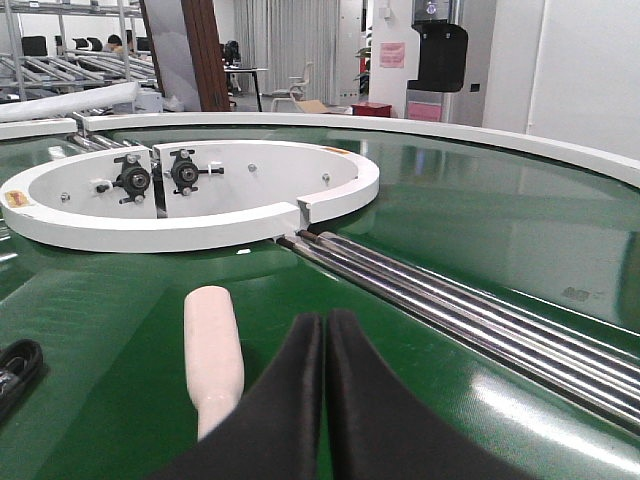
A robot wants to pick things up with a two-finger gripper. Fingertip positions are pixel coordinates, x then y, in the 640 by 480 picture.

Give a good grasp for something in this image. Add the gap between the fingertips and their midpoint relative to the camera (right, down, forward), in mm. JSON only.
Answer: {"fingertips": [[170, 383], [256, 370]], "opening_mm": 60, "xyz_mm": [-75, 109, 356]}

